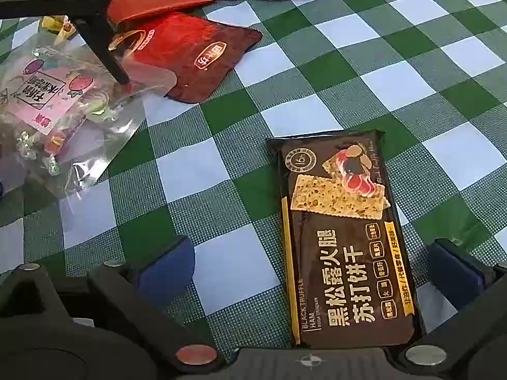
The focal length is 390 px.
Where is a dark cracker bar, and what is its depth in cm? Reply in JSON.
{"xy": [347, 245], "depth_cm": 15.0}
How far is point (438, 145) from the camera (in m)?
0.182
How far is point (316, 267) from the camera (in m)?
0.145
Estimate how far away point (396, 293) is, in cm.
13.6
